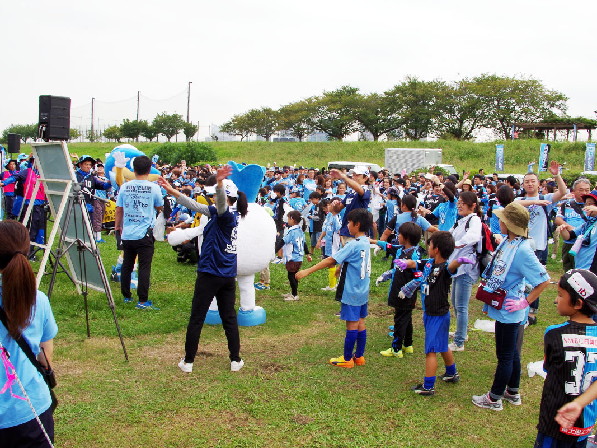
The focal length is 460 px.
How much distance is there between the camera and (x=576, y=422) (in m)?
2.62

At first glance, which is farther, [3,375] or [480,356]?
[480,356]

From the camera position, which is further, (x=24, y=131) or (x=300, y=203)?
(x=24, y=131)

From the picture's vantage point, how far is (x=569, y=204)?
19.9ft

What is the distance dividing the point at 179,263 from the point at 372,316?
4.30m

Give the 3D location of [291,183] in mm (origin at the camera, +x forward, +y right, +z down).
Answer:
(14602, -231, -1279)

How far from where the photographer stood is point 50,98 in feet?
15.9

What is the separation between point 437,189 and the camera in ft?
30.3

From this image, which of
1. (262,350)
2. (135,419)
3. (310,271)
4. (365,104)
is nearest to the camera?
(135,419)

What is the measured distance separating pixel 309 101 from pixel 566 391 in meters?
46.0

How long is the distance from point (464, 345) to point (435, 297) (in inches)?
66.2

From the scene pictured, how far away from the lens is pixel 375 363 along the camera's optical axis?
4.92 metres

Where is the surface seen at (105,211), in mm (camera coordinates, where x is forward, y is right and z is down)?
(10909, -4607, -287)

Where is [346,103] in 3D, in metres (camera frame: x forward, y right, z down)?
(44.28, 4.67, -11.63)

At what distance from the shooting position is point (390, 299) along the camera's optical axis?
4980 millimetres

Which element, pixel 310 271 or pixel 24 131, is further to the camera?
pixel 24 131

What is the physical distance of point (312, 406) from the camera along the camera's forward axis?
3949 mm

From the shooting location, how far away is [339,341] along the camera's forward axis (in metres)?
5.45

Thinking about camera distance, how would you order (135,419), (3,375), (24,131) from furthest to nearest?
(24,131) → (135,419) → (3,375)

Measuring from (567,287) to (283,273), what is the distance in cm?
616

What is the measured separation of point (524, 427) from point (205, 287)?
9.92 ft

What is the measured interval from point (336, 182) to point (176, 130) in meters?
36.5

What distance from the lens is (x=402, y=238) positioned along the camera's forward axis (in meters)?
4.77
